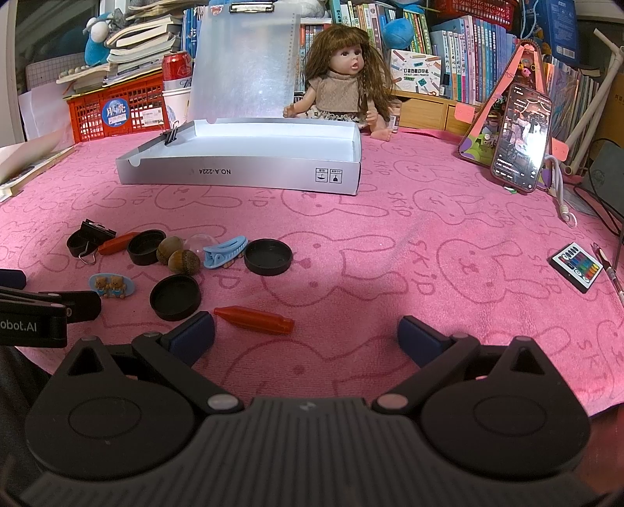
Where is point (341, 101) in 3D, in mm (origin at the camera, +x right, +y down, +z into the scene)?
(63, -283, 504)

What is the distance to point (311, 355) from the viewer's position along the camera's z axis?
5.59 inches

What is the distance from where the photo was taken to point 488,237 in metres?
0.239

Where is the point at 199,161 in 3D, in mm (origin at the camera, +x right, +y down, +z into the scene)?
(-116, -93, 284)

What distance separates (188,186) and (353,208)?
0.182m

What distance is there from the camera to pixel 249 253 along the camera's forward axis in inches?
7.96

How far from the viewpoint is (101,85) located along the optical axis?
1.710 ft

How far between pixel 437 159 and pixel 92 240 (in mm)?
475

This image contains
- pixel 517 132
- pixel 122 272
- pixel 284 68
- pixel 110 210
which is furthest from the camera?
pixel 284 68

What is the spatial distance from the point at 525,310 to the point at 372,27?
656 mm

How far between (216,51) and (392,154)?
43.8 cm

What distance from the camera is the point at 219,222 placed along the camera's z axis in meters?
0.242

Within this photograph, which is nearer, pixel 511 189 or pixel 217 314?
pixel 217 314

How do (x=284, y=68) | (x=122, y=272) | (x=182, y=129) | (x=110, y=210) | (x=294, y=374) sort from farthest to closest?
1. (x=284, y=68)
2. (x=182, y=129)
3. (x=110, y=210)
4. (x=122, y=272)
5. (x=294, y=374)

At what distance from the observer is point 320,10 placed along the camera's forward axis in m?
0.501

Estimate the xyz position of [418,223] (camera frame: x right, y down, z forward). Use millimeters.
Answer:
(100, -23, 252)

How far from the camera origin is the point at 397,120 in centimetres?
53.8

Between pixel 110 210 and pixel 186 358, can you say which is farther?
pixel 110 210

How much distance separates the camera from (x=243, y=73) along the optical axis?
51.5 centimetres

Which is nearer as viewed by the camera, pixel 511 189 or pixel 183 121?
pixel 511 189

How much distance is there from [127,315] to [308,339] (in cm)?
11.4

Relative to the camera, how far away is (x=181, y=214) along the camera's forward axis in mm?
251

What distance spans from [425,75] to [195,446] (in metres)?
0.691
